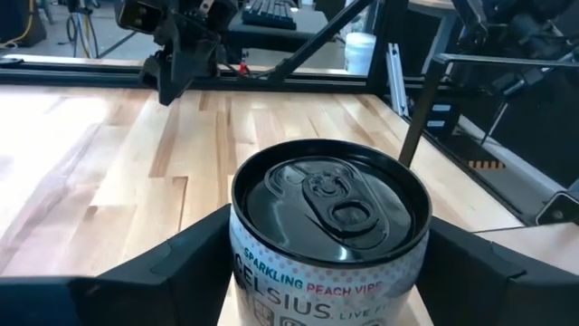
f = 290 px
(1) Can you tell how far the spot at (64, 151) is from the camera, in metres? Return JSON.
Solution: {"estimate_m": 0.342}
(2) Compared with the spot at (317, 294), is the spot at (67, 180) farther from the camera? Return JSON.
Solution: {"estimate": true}
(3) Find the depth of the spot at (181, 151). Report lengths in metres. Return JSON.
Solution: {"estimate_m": 0.369}
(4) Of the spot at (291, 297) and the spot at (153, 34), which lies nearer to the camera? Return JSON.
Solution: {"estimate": "spot at (291, 297)"}
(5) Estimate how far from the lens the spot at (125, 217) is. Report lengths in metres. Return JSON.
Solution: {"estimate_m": 0.266}
